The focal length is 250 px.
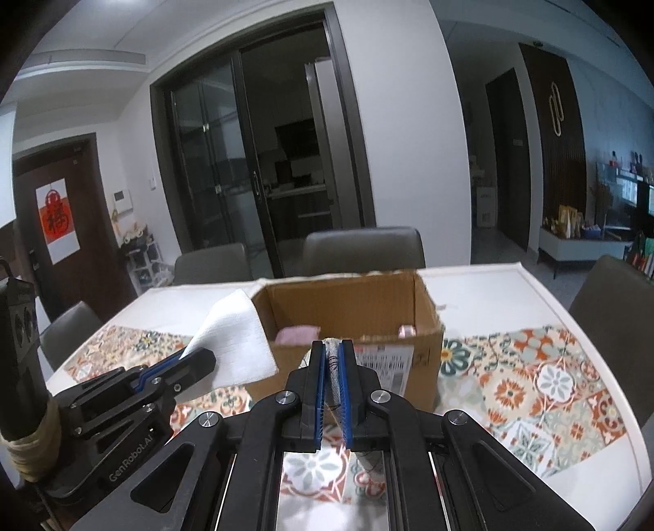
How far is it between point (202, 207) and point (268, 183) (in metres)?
2.062

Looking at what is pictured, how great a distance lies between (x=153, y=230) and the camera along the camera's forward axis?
178.4 centimetres

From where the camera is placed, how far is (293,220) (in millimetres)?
3481

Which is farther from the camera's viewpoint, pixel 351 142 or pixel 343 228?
pixel 343 228

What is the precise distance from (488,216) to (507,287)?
312.8 cm

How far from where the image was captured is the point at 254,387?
276mm

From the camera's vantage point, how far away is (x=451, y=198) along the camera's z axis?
4.170 feet

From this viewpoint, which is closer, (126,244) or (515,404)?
(515,404)

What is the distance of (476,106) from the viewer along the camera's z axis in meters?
2.367

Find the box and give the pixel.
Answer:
[425,327]

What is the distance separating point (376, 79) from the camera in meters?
1.039

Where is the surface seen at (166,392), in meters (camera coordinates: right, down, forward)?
(-0.086, 0.058, 0.102)

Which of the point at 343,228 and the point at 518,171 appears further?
the point at 518,171

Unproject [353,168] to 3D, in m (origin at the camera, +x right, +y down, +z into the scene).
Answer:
(0.138, -0.671, 1.390)

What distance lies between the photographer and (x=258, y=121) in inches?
120.11

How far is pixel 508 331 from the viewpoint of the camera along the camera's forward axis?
1.240ft

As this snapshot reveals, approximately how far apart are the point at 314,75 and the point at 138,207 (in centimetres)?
182.4

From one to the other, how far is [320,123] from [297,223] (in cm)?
209.7
